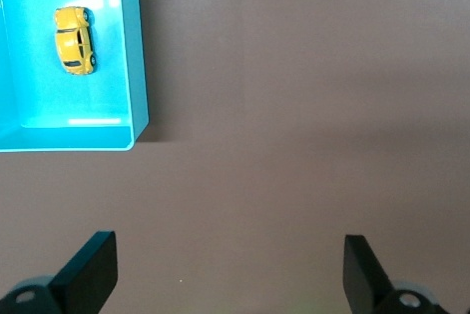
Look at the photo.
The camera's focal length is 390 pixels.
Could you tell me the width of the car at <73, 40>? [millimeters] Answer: Approx. 50 millimeters.
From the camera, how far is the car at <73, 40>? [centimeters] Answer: Approx. 58.2 centimeters.
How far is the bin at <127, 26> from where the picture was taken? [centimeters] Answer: Approx. 53.7 centimeters.
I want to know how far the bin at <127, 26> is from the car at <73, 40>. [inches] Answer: Approx. 4.2 inches.
